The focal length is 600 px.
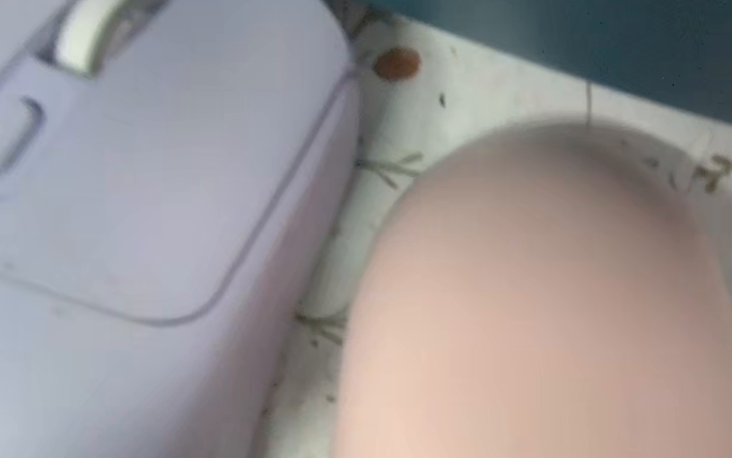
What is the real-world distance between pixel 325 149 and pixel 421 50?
0.030 metres

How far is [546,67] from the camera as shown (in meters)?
0.105

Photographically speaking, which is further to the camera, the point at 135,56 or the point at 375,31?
the point at 375,31

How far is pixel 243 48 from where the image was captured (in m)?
0.095

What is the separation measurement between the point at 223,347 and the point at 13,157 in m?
0.031

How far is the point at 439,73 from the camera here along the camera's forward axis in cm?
11.0

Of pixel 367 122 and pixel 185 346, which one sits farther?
pixel 367 122

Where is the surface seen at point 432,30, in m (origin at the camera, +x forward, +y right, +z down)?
(0.111, 0.013, -0.032)

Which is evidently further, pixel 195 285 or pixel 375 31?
pixel 375 31

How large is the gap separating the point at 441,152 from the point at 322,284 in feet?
0.097

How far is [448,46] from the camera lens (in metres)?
0.110

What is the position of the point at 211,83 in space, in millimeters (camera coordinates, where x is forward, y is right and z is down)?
(92, -19, -17)

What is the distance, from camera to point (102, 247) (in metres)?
0.084

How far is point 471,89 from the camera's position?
108mm

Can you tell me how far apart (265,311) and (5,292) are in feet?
0.091

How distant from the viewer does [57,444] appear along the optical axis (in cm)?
7.8

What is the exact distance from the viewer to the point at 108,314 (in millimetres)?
81

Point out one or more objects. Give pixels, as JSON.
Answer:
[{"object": "pink mouse", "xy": [531, 380]}]
